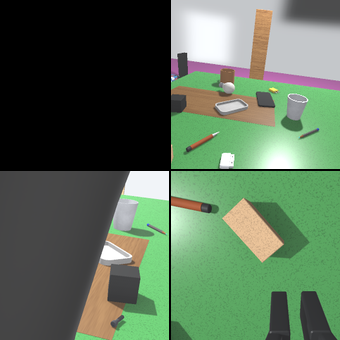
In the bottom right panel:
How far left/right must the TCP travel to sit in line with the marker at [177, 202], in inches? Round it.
Left: 5 inches

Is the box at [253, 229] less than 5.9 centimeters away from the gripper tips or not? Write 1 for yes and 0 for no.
0

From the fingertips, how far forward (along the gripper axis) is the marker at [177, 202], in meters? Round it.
0.13 meters

